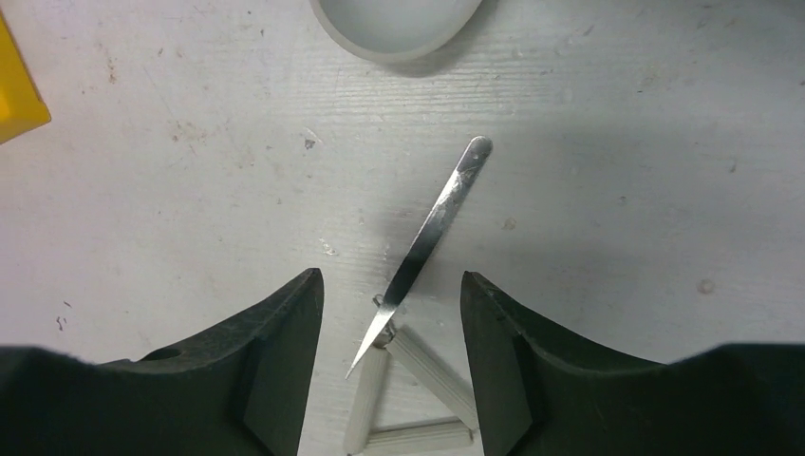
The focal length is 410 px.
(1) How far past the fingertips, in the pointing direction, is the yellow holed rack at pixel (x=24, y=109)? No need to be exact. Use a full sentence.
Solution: The approach-axis offset between the TCP and the yellow holed rack is 10 cm.
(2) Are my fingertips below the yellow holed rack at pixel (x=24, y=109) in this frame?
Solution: Yes.
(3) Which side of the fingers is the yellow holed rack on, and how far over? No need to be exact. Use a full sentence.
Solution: Laterally, the yellow holed rack lies away from the gripper tips by 19 cm to the left.
